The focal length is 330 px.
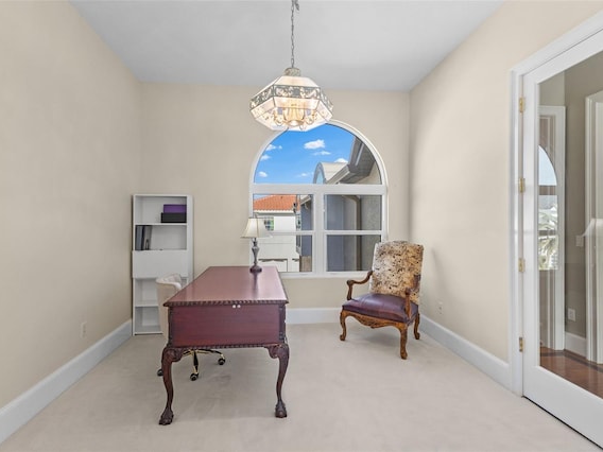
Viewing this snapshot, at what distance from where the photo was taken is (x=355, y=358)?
3.14m

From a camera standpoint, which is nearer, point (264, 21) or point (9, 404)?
point (9, 404)

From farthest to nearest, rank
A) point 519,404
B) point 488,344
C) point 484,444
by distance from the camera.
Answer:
point 488,344 → point 519,404 → point 484,444

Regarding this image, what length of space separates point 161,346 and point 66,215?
1629 mm

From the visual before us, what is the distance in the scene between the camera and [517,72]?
2.50 metres

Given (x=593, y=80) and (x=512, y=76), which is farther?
(x=512, y=76)

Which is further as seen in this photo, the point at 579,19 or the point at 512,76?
the point at 512,76

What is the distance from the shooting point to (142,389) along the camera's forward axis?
252 centimetres

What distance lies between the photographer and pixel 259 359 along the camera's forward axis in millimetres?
3078

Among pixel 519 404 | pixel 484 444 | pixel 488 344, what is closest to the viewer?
pixel 484 444

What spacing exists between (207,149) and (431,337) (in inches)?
137

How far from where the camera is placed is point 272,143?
4.37m

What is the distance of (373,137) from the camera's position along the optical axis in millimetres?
4428

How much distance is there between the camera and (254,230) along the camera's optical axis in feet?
11.9

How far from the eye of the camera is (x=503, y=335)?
2.64 meters

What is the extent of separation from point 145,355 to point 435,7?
400cm

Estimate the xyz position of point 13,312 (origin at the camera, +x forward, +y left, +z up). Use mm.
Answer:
(2043, 1776, -533)

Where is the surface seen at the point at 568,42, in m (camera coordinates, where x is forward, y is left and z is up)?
(2.08, -1.66, 1.14)

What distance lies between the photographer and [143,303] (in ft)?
12.6

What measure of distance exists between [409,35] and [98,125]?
118 inches

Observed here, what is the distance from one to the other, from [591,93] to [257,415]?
9.45 feet

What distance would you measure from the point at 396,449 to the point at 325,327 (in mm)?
2258

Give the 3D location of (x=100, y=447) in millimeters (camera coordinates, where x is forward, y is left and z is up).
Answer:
(1852, 1122, -1234)
